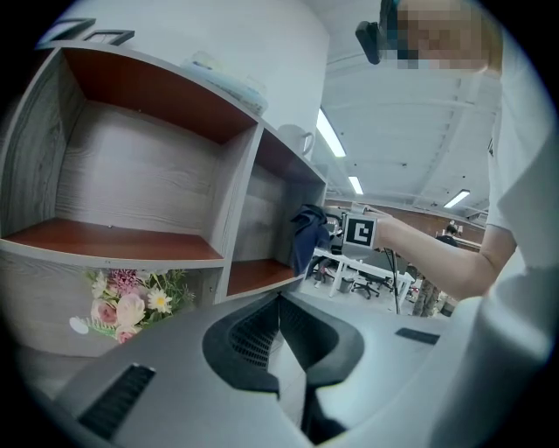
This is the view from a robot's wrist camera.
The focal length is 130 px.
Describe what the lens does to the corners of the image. They are darkened, with fisheye-like distortion.
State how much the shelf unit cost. Can't tell from the photo.
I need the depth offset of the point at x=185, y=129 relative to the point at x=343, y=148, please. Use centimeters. roughly -175.5cm
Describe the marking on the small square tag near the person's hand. A black-and-white square fiducial-style pattern.
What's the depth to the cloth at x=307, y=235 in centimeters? roughly 26.6cm
